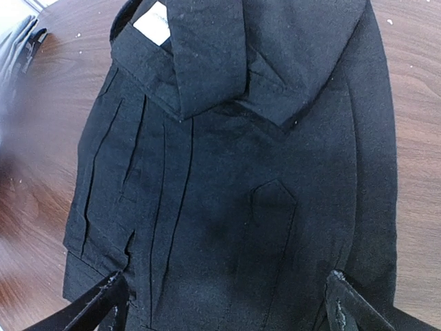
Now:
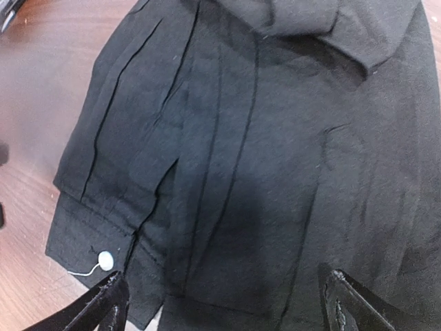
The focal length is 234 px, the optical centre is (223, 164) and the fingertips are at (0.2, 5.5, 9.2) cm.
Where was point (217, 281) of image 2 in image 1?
[173, 316]
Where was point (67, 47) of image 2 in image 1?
[60, 129]
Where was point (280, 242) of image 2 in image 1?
[217, 289]
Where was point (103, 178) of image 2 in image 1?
[94, 241]
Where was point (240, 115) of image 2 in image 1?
[178, 187]
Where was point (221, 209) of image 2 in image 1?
[166, 265]
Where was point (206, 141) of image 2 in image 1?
[152, 213]
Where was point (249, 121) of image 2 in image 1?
[184, 192]
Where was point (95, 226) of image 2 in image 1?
[92, 276]
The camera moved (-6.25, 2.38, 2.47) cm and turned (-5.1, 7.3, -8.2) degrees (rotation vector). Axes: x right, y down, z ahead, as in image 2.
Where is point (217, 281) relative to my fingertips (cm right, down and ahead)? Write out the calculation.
Same point in image 1: (173, 316)
Lens distortion: too large to triangulate
Depth ≈ 10.9 cm
Right of the camera ≈ -0.3 cm
Down from the camera ≈ 6.0 cm
Offset = (right, down, depth) - fingertips = (-0.3, 6.0, 10.9) - (0.2, 5.5, 9.2) = (-0.5, 0.5, 1.7) cm
If I closed now, would that point be between the fingertips? maybe
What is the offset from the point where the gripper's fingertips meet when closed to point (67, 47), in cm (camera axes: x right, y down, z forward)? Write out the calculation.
Same point in image 1: (60, 129)
Lens distortion: significant, but it mostly cancels in the depth
With the camera's turn undone = (60, 129) rotated by (5.1, -7.3, 8.2) degrees = (16, 74)
Shift in x = 16 - 67 = -51 px
Pixels from centre = 16 - 223 = -207 px
Depth = (focal length × move right - pixels from centre × move ahead) / shift = (234 × (-6.25) - (-207) × 2.47) / (-51) = (-1462.5 - (-511.29)) / (-51) = -951.21 / (-51) = 18.7 cm
Right of the camera ≈ -16.5 cm
Down from the camera ≈ -12.3 cm
Offset = (right, down, depth) - fingertips = (-16.5, -12.3, 18.7) - (0.2, 5.5, 9.2) = (-16.7, -17.8, 9.5) cm
If I closed now, would that point be between the fingertips? no
